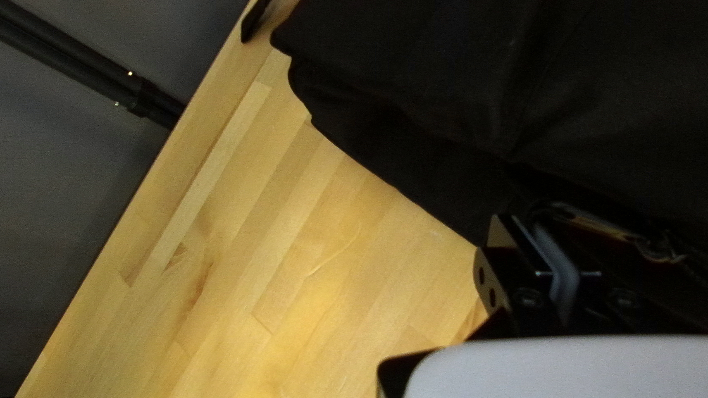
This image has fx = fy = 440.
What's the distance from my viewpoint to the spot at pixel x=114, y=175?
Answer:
23.2 inches, roughly.
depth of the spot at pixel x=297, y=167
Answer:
Roughly 14.2 inches from the viewpoint.
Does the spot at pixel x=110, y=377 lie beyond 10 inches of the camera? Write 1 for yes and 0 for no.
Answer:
1
